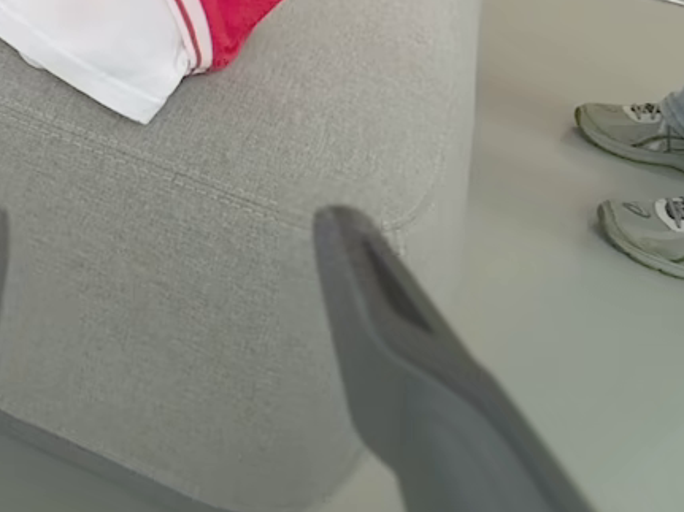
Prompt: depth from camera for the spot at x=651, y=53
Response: Roughly 157.8 centimetres from the viewpoint.

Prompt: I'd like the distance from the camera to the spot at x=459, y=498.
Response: 7.1 centimetres, roughly.

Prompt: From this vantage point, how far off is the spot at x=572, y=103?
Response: The camera is 132.9 centimetres from the spot at x=572, y=103.

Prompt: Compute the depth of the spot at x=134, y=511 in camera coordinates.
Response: 60.6 centimetres or so.

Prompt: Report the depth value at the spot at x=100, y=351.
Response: It's 43.2 centimetres away.

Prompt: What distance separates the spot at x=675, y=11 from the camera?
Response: Around 179.9 centimetres.

